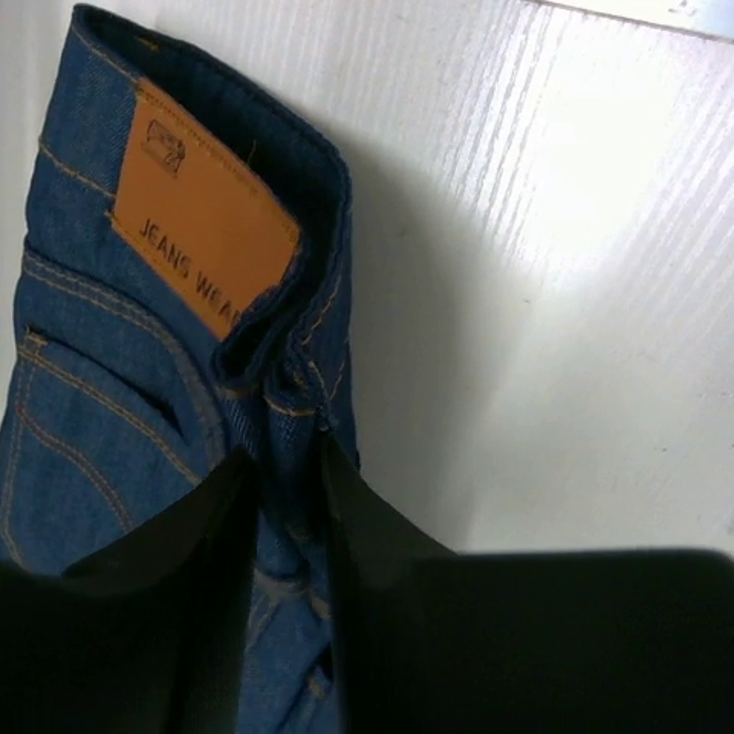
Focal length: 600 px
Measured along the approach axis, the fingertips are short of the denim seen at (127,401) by 7 centimetres.
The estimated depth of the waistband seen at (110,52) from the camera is 19 centimetres.
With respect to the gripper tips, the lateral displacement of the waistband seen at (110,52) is 6 centimetres to the left.
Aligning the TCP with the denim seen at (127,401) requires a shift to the left.
